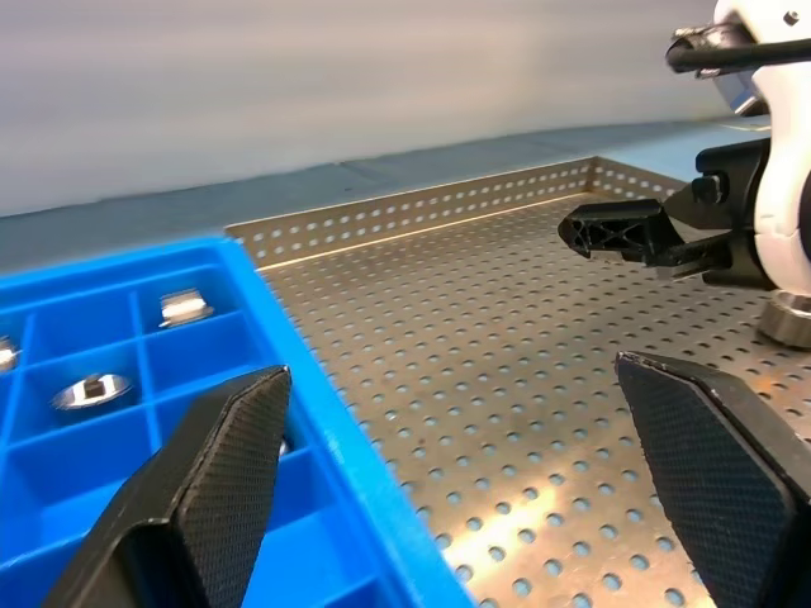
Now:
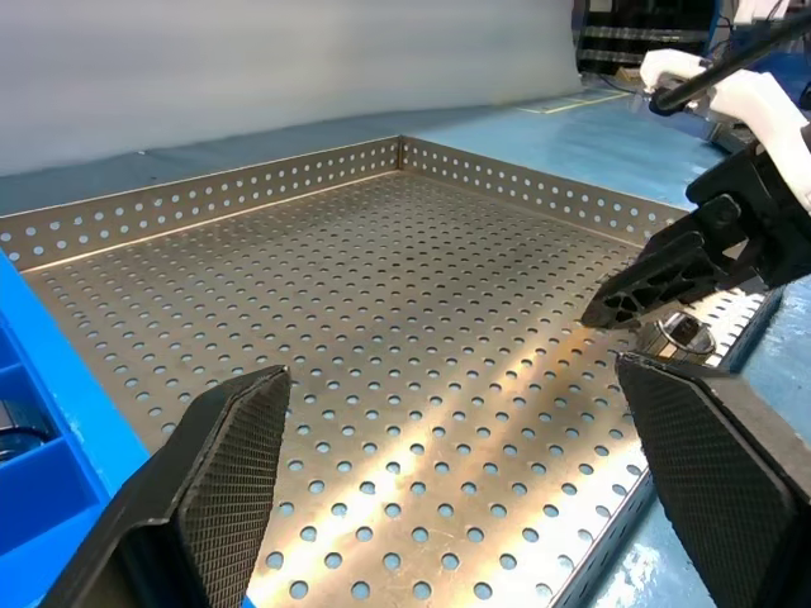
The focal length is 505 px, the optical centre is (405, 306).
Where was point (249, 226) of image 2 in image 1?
[439, 243]
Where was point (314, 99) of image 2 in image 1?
[500, 115]
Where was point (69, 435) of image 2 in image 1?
[315, 443]
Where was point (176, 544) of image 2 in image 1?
on the gripper
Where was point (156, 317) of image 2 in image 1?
[358, 327]
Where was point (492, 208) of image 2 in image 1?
hidden
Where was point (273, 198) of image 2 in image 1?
[461, 216]
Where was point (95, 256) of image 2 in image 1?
[305, 262]
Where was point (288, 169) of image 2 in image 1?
[479, 188]
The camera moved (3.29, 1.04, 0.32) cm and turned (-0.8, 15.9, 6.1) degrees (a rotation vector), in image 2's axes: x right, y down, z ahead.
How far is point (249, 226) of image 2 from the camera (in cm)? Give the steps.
In image 1: (439, 243)
Lens distortion: small
Corrected for the turn = (439, 243) rotated by (0.8, -15.9, -6.1) degrees = (290, 239)
Parallax in x = 290 - 249 = 41 px
Pixels from centre = 290 - 405 = -115 px
Depth = (focal length · move right - pixels from centre · move ahead) / parallax = (505 · 3.29 - (-115) · 0.32) / 41 = (1661.45 - (-36.8)) / 41 = 1698.25 / 41 = 41.4 cm
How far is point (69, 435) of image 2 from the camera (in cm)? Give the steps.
In image 1: (315, 443)
Lens distortion: small
Corrected for the turn = (315, 443) rotated by (0.8, -15.9, -6.1) degrees = (177, 465)
Parallax in x = 177 - 69 = 108 px
Pixels from centre = 177 - 405 = -228 px
Depth = (focal length · move right - pixels from centre · move ahead) / parallax = (505 · 3.29 - (-228) · 0.32) / 108 = (1661.45 - (-72.96)) / 108 = 1734.41 / 108 = 16.1 cm
